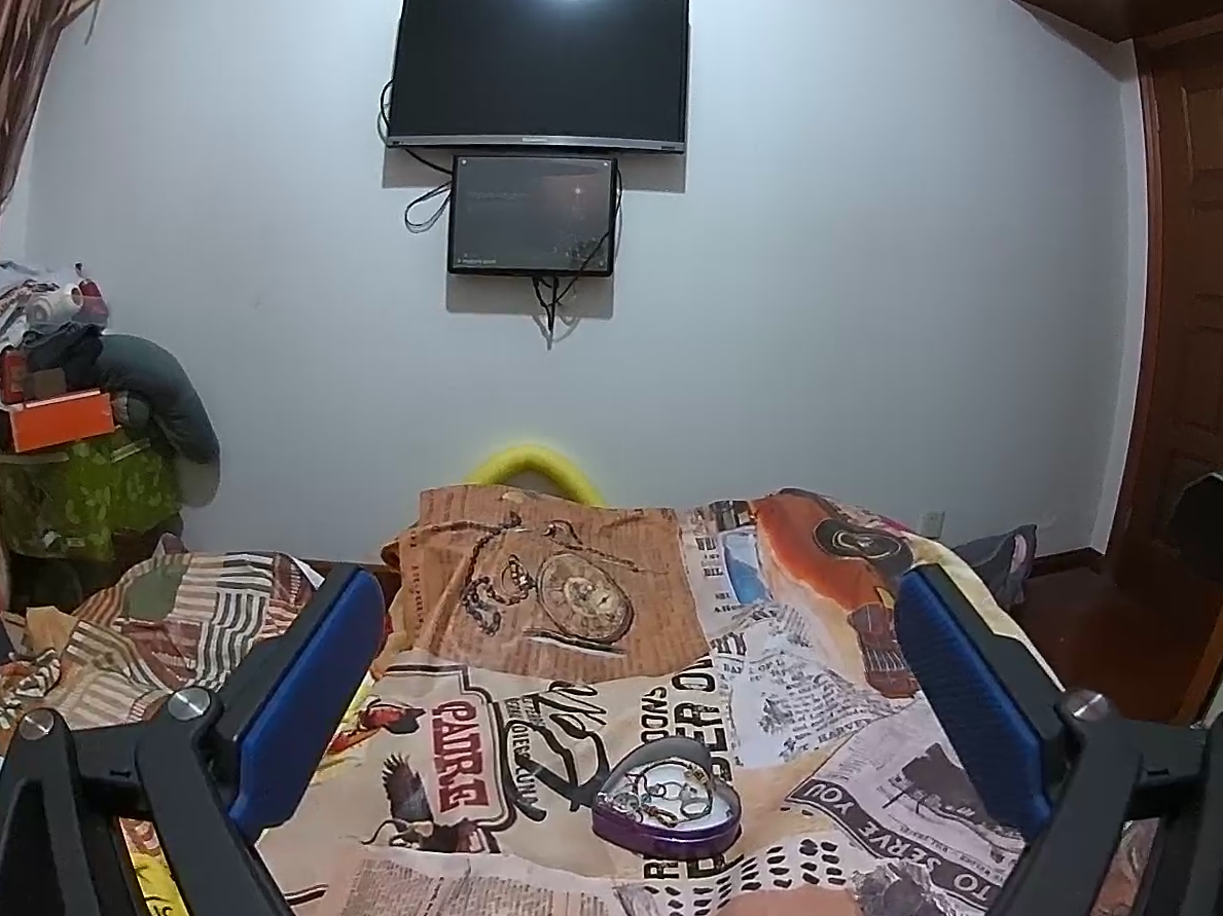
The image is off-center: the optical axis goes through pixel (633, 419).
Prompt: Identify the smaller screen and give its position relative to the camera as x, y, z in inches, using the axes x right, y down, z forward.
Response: (-9.9, -16.5, 56.6)

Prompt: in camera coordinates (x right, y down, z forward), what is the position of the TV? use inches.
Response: (-9.4, -30.7, 54.4)

